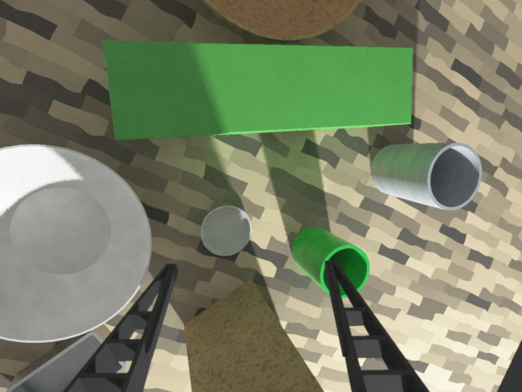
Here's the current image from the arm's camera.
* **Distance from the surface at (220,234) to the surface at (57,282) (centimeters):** 15.2
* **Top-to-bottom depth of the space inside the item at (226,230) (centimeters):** 0.7
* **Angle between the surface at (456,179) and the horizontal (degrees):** 89
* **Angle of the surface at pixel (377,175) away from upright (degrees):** 3
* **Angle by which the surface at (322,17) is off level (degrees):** 52
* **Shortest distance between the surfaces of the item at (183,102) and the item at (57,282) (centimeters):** 2.2
